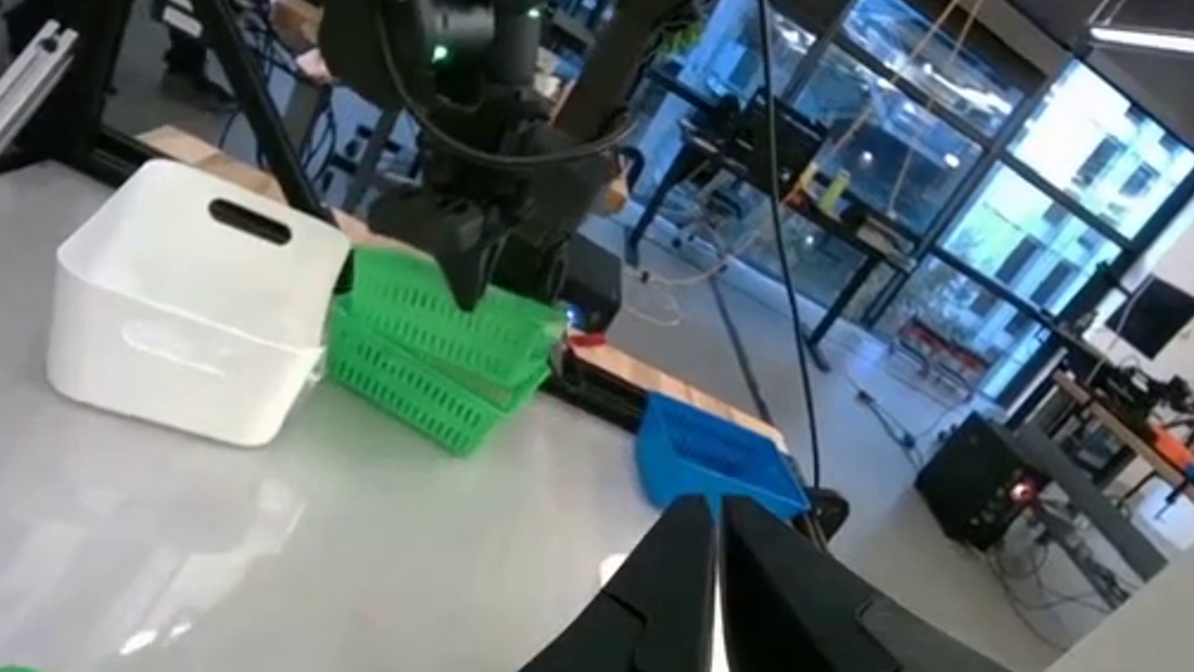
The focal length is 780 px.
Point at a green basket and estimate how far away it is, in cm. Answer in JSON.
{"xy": [490, 340], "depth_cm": 54.0}
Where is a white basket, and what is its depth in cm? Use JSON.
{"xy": [195, 276], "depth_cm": 56.2}
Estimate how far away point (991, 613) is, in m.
3.02
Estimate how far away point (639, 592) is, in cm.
7.4
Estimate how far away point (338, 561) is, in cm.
44.0
